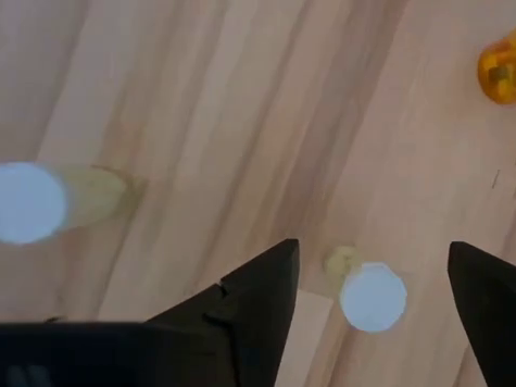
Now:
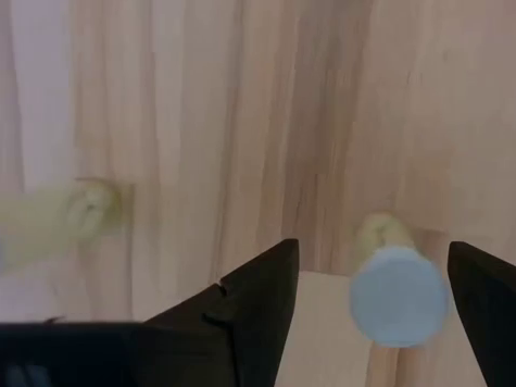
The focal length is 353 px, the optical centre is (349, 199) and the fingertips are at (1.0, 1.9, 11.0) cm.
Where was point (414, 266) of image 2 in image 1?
[389, 279]
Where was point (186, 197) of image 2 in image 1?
[192, 203]
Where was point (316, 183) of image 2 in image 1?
[304, 214]
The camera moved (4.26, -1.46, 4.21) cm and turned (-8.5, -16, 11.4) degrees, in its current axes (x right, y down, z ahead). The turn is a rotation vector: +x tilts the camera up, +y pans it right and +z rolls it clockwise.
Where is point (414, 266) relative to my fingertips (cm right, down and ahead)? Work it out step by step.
Same point in image 1: (389, 279)
Lens distortion: small
With the camera's turn undone = (389, 279) rotated by (8.5, 16, -11.4) degrees = (504, 209)
Shift in x = 504 - 414 = 90 px
Pixels from centre = 504 - 349 = 155 px
Depth = (focal length * move right - pixels from centre * move ahead) / shift = (353 * 4.26 - 155 * 4.21) / 90 = (1503.78 - 652.55) / 90 = 851.23 / 90 = 9.5 cm
Right of the camera = (x - centre x) * depth / focal length = (414 - 349) * 9.5 / 353 = 1.7 cm
Down from the camera = (y - centre y) * depth / focal length = (266 - 199) * 9.5 / 353 = 1.8 cm
Offset = (right, down, depth) - fingertips = (1.7, 1.8, 9.5) - (1.0, 1.9, 11.0) = (0.7, -0.1, -1.5) cm
Between the fingers? yes
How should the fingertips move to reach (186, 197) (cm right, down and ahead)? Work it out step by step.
Same point in image 1: (192, 203)
Lens distortion: small
With the camera's turn undone = (192, 203) rotated by (8.5, 16, -11.4) degrees = (297, 172)
Shift in x = 297 - 186 = 111 px
Pixels from centre = 297 - 349 = -52 px
Depth = (focal length * move right - pixels from centre * move ahead) / shift = (353 * 4.26 - (-52) * 4.21) / 111 = (1503.78 - (-218.92)) / 111 = 1722.7 / 111 = 15.5 cm
Right of the camera = (x - centre x) * depth / focal length = (186 - 349) * 15.5 / 353 = -7.2 cm
Down from the camera = (y - centre y) * depth / focal length = (197 - 199) * 15.5 / 353 = -0.1 cm
Offset = (right, down, depth) - fingertips = (-7.2, -0.1, 15.5) - (1.0, 1.9, 11.0) = (-8.2, -2.0, 4.5) cm
Between the fingers? no
